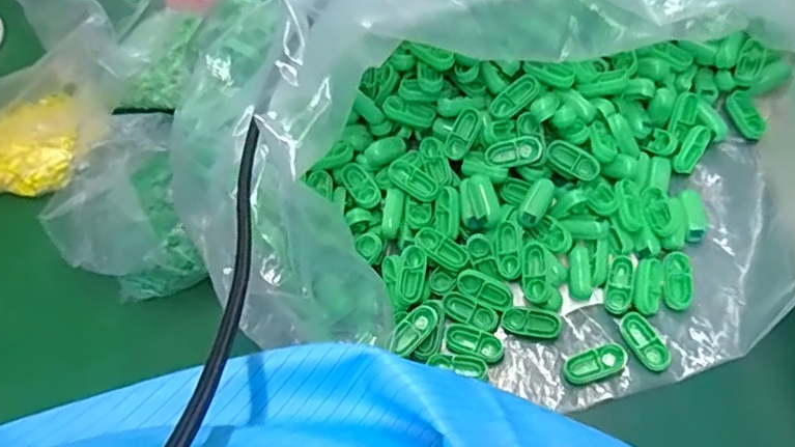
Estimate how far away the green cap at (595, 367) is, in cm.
33.1
